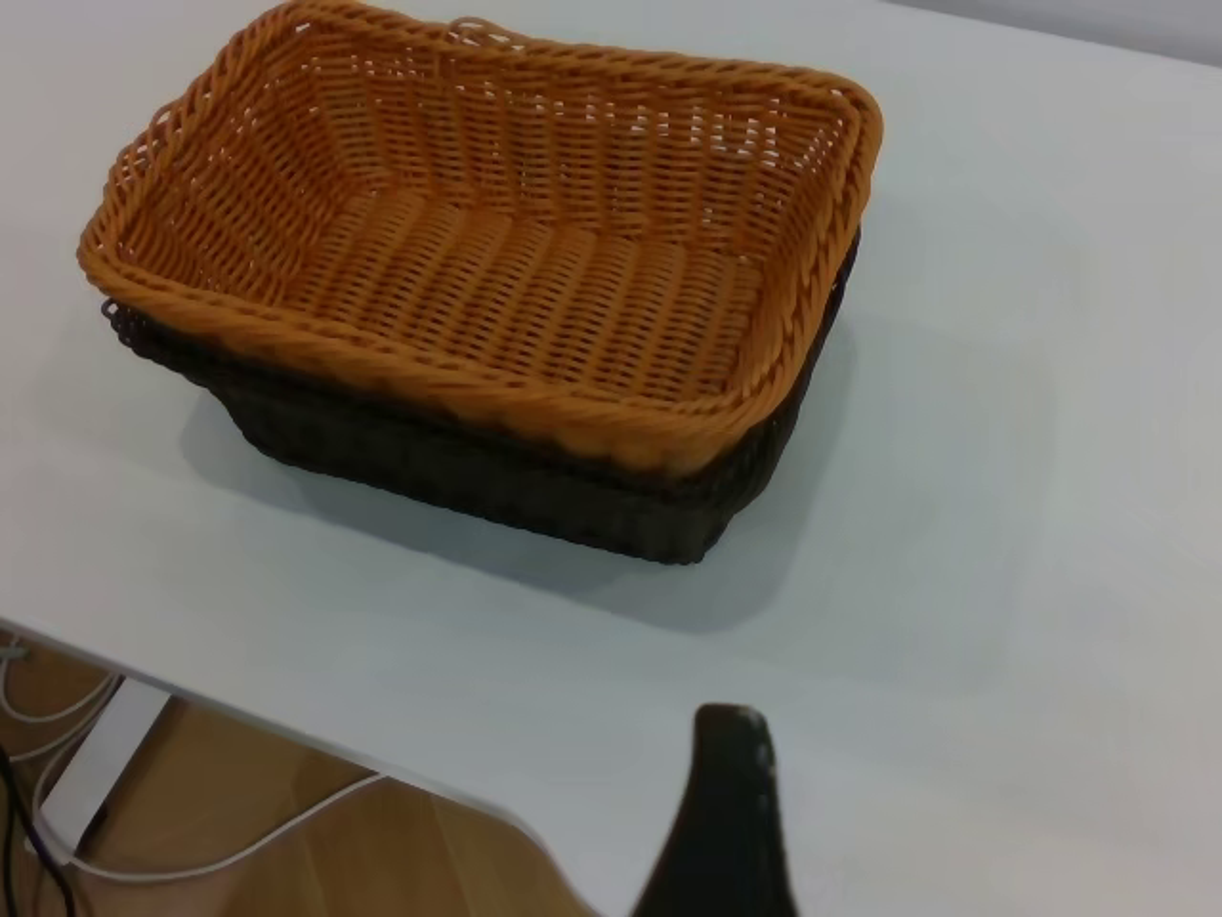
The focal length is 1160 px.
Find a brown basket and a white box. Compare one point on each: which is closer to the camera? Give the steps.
Brown basket: at (499, 270), depth ≈ 56.8 cm
White box: at (86, 763), depth ≈ 133.5 cm
Compare the depths: 56.8 < 133.5
Closer to the camera: brown basket
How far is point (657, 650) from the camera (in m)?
0.506
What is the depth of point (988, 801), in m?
0.464
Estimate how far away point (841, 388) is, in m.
0.576
